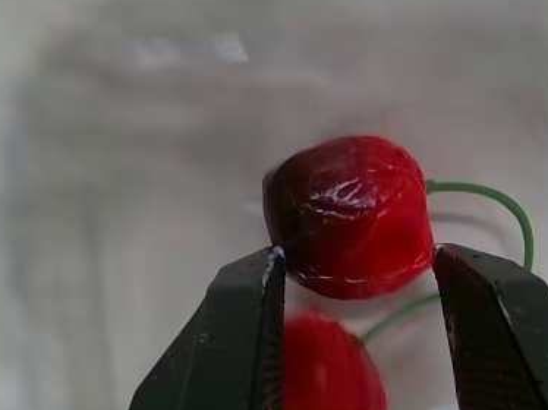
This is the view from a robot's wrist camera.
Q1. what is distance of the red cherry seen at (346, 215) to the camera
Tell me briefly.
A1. 0.097 metres, roughly.

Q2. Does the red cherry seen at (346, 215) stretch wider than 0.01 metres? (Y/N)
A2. Y.

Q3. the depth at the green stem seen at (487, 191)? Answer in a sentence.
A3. The camera is 0.115 metres from the green stem seen at (487, 191).

